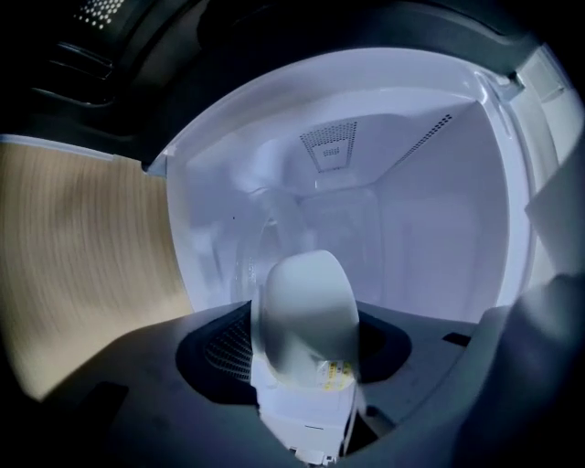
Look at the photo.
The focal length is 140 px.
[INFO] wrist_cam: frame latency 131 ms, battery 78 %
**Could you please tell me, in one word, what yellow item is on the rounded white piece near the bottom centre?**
Sticker

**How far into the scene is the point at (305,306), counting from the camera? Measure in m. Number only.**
0.076

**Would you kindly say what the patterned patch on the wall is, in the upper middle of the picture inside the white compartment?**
It is a vent-like patch of small holes.

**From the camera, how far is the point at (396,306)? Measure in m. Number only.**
0.202

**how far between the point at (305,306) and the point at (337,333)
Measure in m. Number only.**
0.025

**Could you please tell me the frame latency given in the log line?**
131 ms

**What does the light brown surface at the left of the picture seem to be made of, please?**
It seems to be made of wood or a wood-look material.

